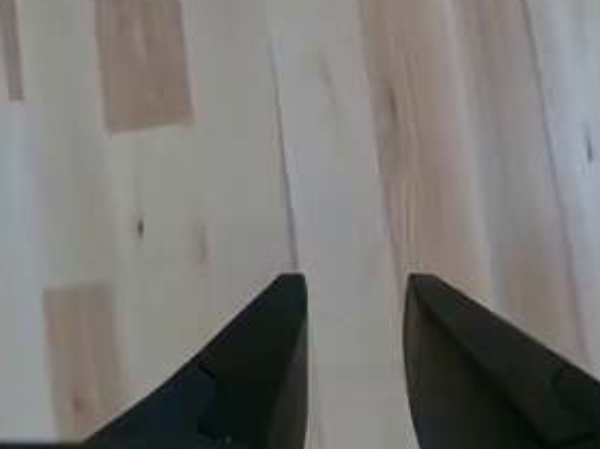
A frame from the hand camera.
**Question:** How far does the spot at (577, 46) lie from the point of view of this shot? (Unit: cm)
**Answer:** 31.7 centimeters

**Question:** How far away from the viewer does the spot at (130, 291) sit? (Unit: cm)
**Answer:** 35.1 centimeters

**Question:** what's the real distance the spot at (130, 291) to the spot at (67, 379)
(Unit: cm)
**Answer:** 5.5 centimeters

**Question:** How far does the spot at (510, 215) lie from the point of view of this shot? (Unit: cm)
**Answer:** 32.1 centimeters

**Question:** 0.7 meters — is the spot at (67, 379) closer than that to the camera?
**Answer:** Yes

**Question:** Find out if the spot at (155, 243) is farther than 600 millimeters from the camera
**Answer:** No

